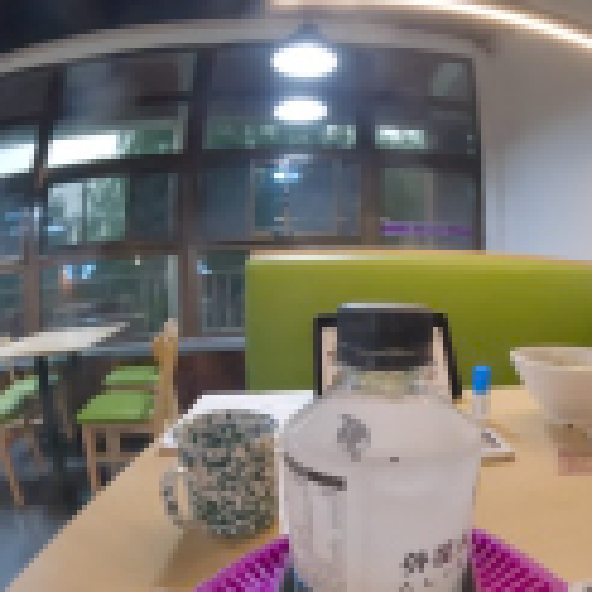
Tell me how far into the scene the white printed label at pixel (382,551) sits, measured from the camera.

3.4 inches

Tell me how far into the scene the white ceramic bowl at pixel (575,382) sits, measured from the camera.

17.7 inches

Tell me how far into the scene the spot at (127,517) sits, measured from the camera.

13.4 inches

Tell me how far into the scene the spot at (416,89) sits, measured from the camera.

114.9 inches

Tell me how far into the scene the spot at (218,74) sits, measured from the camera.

113.9 inches

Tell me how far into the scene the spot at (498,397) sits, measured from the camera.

26.0 inches

